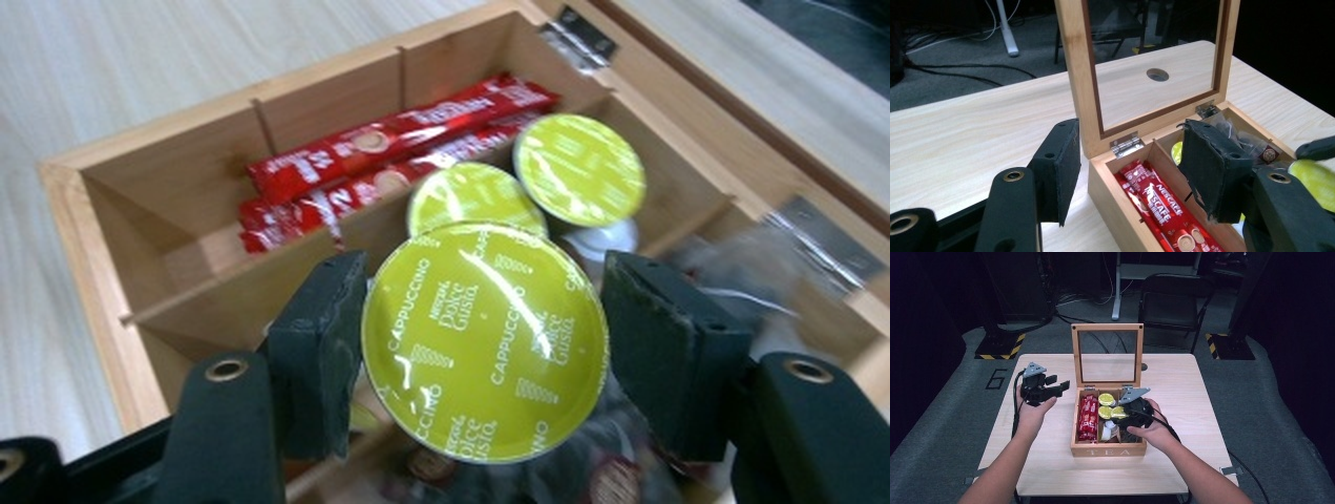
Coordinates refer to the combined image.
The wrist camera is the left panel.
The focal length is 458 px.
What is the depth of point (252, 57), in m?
0.307
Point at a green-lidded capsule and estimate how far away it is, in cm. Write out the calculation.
Position in the image: (484, 341)
Edges: (361, 341), (607, 341)
Size in the image = 607 - 361 = 246 px
Actual size ≈ 4.5 cm
Distance = focal length · actual size / size in the image = 458 · 4.5 / 246 = 8.4 cm
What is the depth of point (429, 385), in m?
0.080
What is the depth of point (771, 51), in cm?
35.4
